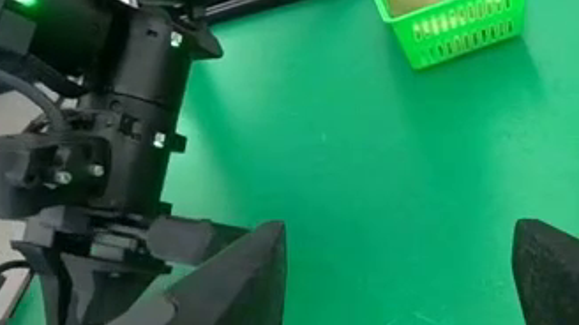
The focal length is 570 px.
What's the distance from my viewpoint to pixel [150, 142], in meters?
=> It's 0.299 meters away.
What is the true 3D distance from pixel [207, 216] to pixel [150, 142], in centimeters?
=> It's about 12.2 centimeters.
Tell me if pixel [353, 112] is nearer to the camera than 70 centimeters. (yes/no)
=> Yes.
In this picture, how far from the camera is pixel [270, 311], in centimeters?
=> 9.1 centimeters or so.
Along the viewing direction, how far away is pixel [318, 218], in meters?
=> Somewhere near 0.366 meters.
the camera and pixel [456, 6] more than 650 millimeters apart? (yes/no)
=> No.
